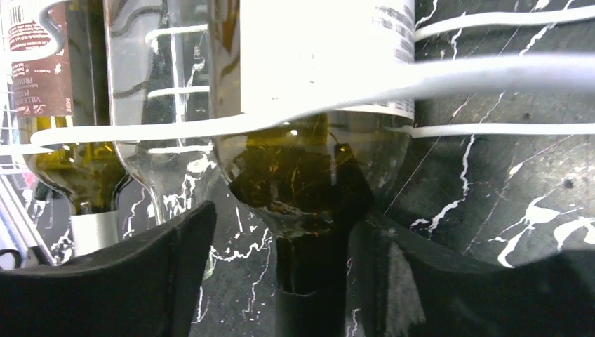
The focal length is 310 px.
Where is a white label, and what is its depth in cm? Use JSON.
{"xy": [313, 40], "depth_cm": 8.7}
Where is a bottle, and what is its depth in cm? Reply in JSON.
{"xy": [311, 168], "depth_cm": 9.7}
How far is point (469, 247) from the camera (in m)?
0.134
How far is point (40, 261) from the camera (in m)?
0.393
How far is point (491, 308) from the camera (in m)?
0.047
